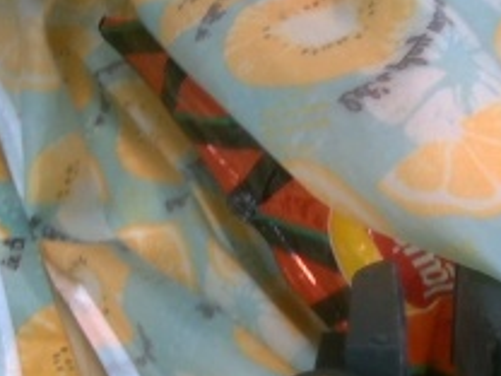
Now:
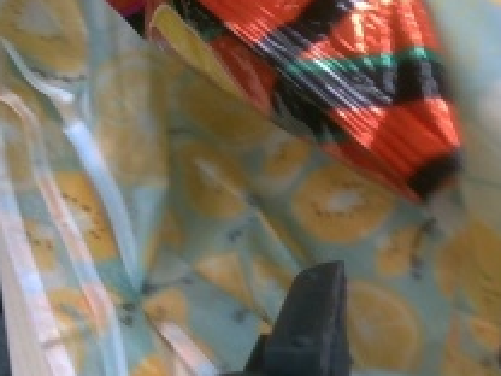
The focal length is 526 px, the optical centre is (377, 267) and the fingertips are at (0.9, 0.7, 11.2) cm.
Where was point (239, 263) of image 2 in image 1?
[183, 242]
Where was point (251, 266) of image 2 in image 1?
[207, 251]
